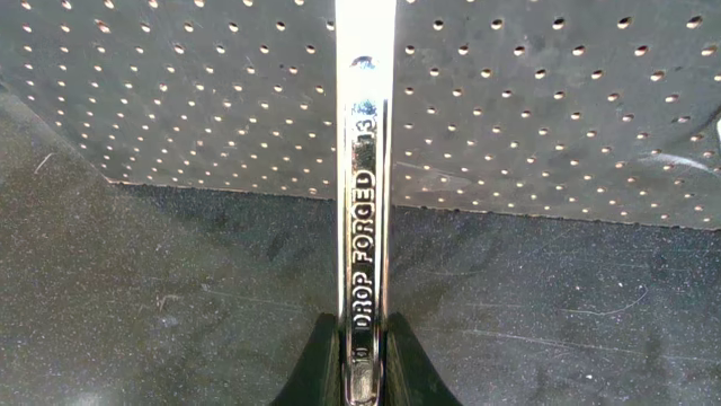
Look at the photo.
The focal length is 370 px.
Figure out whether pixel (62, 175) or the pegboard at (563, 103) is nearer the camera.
The pegboard at (563, 103).
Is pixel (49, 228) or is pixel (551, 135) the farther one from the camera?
Pixel (49, 228).
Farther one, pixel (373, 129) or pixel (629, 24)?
Pixel (629, 24).
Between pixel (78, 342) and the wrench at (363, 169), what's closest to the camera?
The wrench at (363, 169).
